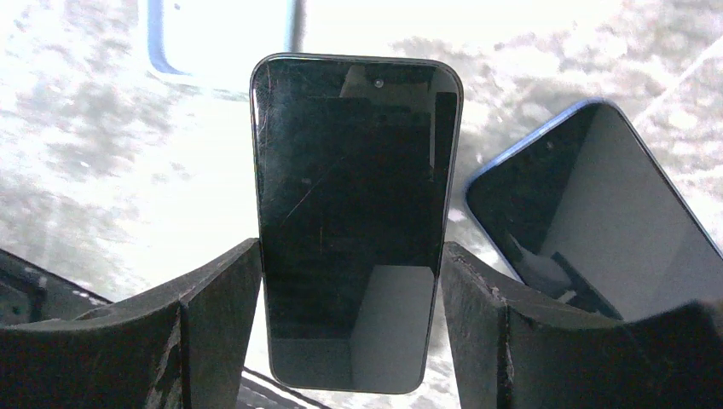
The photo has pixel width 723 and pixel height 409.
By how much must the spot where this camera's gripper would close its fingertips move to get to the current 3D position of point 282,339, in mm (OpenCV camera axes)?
(-31, 39, 8)

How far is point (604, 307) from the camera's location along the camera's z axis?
16.4 centimetres

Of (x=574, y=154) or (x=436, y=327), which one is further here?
(x=436, y=327)

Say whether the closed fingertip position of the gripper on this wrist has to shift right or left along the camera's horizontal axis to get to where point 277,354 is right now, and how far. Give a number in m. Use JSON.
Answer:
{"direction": "left", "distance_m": 0.034}

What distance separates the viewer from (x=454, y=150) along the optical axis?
12.9 cm

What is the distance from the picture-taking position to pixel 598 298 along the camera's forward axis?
0.16 m

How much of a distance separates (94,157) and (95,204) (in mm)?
29

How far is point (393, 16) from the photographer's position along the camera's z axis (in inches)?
6.46

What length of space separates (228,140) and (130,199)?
0.249 ft

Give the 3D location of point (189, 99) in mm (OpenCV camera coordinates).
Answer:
(-94, -54, 193)

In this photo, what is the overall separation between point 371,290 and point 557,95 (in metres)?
0.11

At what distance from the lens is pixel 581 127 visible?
5.92 inches

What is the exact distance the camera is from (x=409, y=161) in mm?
129

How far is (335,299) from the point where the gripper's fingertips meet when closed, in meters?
0.02

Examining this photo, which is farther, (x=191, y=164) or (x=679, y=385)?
(x=191, y=164)

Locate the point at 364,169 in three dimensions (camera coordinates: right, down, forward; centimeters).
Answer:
(-0.1, -1.2, 13.0)

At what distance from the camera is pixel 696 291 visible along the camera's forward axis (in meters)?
0.15

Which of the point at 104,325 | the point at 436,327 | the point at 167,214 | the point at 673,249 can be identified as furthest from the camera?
the point at 167,214

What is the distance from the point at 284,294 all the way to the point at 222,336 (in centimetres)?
4.5

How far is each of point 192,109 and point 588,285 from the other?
212 millimetres

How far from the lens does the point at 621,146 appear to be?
0.15m

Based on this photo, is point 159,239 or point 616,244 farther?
point 159,239

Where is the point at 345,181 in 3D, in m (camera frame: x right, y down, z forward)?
(-0.008, -0.008, 0.132)

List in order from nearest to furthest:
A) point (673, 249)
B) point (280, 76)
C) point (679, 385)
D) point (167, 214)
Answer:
point (679, 385)
point (280, 76)
point (673, 249)
point (167, 214)

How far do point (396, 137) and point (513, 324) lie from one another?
72mm

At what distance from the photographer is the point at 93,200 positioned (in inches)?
8.67

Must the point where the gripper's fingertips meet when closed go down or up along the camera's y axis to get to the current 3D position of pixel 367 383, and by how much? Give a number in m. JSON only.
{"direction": "down", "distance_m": 0.062}
